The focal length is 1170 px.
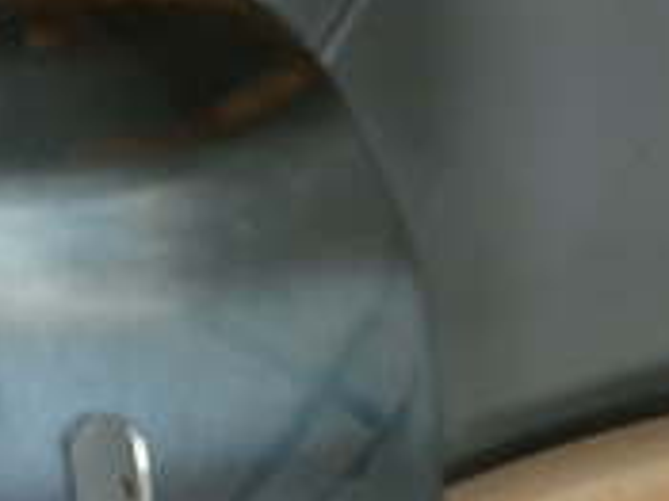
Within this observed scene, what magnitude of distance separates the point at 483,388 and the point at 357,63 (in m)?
0.04

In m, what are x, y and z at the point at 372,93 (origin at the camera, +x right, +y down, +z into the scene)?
(0.004, -0.017, 0.126)

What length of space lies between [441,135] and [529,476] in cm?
3.9

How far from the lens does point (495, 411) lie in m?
0.14

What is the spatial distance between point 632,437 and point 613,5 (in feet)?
0.16

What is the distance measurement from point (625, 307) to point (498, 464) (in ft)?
0.08

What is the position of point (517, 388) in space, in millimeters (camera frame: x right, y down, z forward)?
(22, 16, 142)

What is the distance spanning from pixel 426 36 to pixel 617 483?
2.08 inches

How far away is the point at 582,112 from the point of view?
13.0cm

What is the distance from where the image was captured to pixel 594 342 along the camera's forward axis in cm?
14.1

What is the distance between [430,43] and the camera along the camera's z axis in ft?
0.41

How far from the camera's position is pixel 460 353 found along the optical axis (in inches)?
5.49

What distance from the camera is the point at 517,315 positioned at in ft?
0.45

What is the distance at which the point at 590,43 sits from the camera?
0.13 m

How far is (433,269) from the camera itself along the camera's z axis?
5.31 inches

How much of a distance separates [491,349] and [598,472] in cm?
1.8

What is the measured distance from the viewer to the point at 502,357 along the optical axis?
0.14m

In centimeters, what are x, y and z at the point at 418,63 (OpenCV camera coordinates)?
(0.9, -2.0, 12.5)
